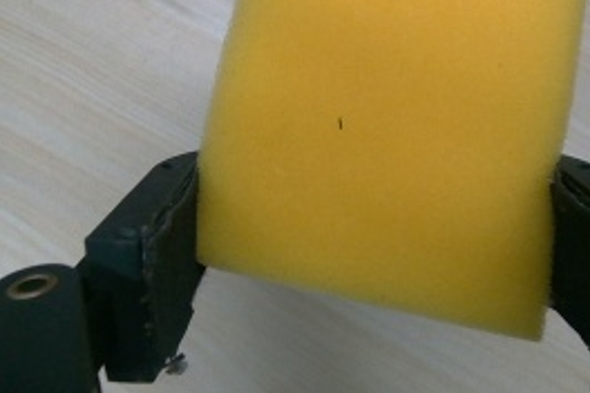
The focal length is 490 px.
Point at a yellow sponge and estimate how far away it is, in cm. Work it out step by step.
Position in the image: (385, 123)
Opposite edges: (223, 67), (566, 111)
Span in the image = √((566 - 223)² + (111 - 67)²) = 346 px
True span ≈ 6.6 cm
Depth = focal length · true span / span in the image = 490 · 6.6 / 346 = 9.3 cm
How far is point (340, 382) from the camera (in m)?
0.183
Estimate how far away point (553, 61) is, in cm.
9.1
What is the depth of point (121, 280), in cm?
6.8
